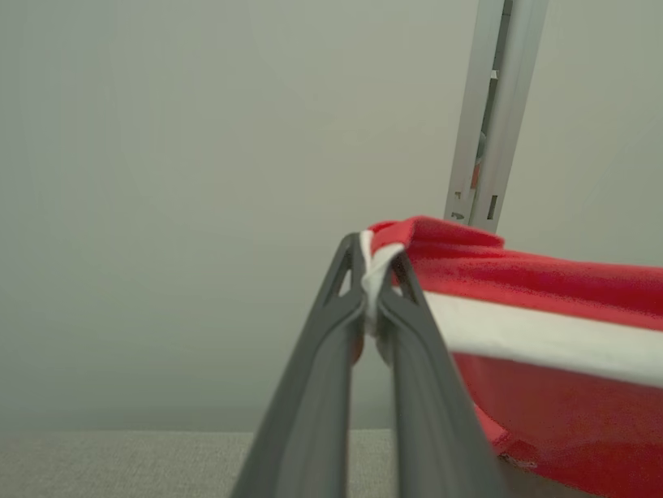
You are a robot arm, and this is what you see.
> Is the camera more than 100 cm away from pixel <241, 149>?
nope
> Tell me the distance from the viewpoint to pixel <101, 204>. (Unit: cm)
48.8 cm
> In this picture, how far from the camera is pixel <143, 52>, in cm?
42.4 cm
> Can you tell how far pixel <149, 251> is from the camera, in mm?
514 mm
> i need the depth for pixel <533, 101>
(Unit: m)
0.456 m
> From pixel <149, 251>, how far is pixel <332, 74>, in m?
0.314 m
